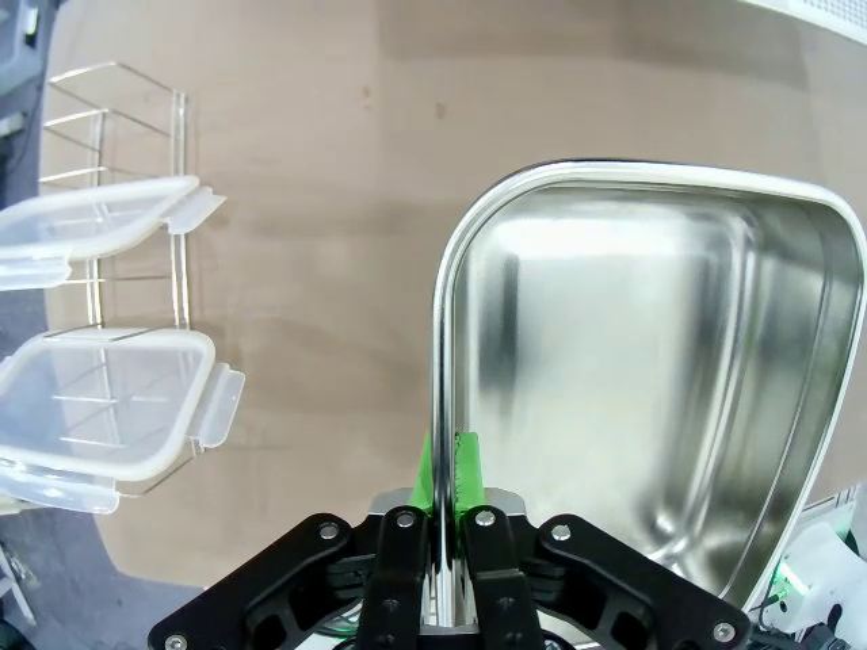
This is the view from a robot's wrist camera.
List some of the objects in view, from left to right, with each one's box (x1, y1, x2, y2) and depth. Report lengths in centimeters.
- clear plastic lid: [0, 329, 214, 481]; 28.0 cm
- clear plastic lid: [0, 176, 225, 290]; 32.1 cm
- metal wire rack: [39, 61, 205, 497]; 33.4 cm

